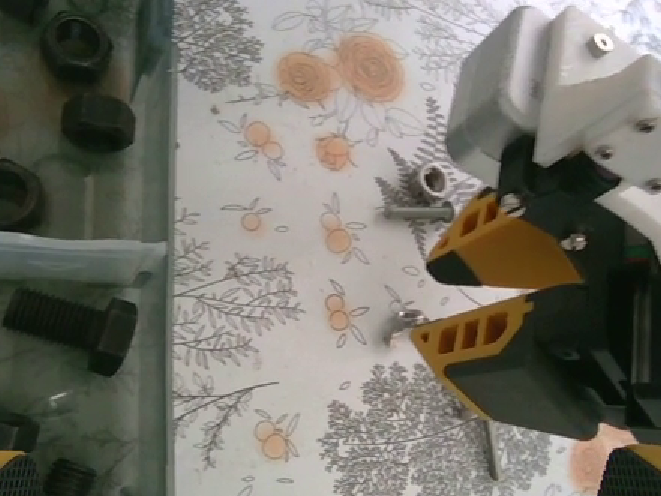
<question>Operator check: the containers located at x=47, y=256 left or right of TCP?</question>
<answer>left</answer>
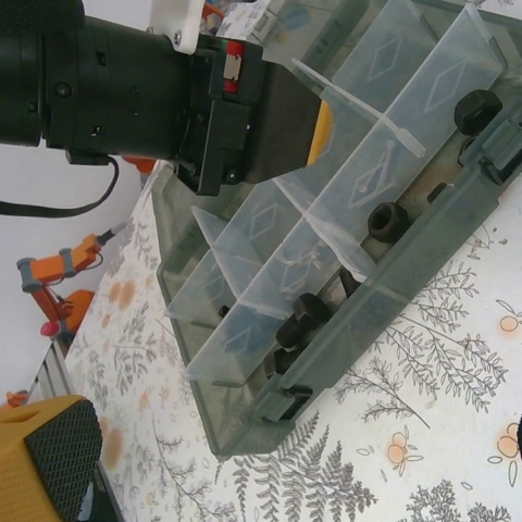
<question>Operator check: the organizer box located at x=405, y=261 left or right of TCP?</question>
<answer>right</answer>
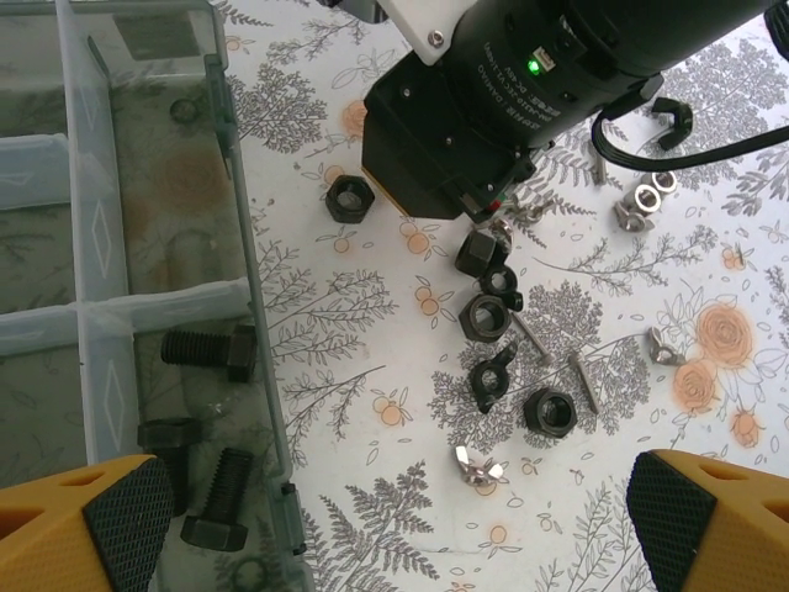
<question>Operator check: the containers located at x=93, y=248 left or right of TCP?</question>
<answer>left</answer>
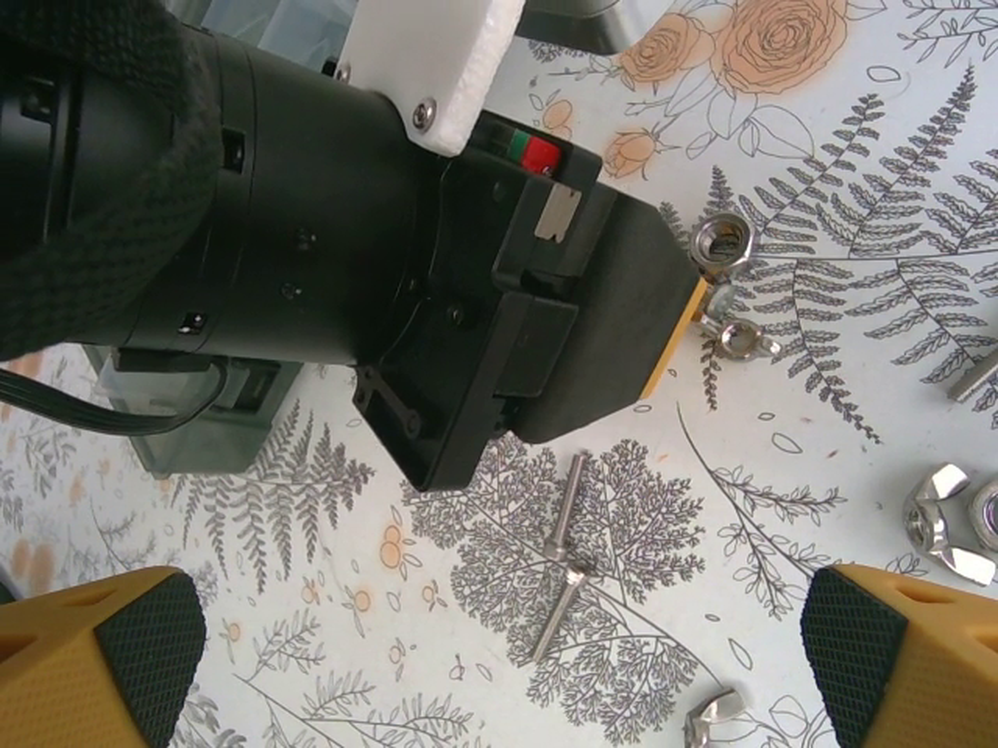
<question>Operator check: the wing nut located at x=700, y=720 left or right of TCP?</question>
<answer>right</answer>
